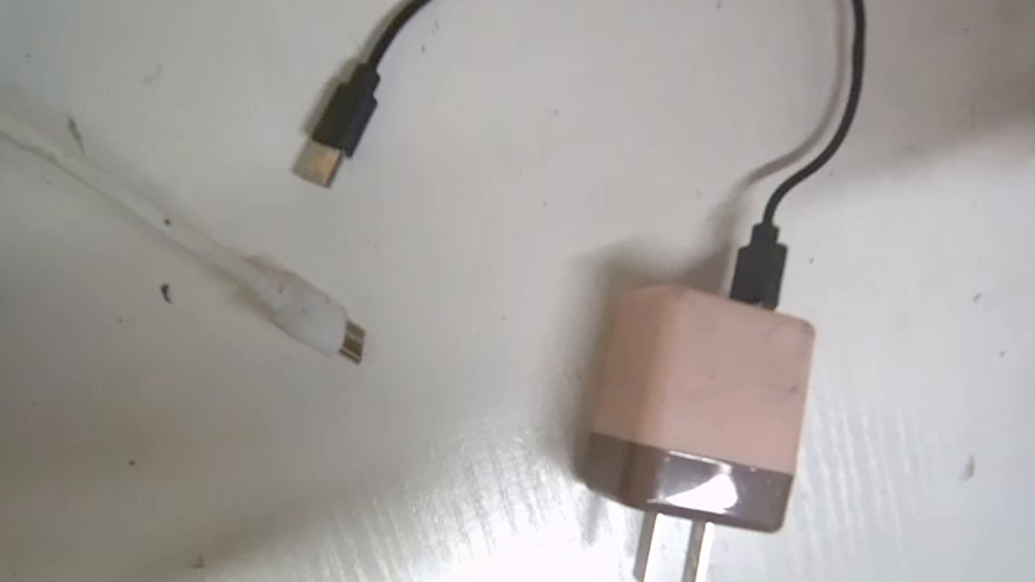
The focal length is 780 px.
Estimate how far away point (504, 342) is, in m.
0.174
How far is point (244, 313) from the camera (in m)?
0.159
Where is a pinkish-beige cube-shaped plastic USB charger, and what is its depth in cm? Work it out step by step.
Pixel: (709, 364)
Endpoints: (592, 420), (797, 456)
Size in the image = √((797 − 592)² + (456 − 420)²) = 208 px
True size ≈ 4.4 cm
Depth = focal length × true size / size in the image = 780 × 4.4 / 208 = 16.5 cm
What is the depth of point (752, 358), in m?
0.163
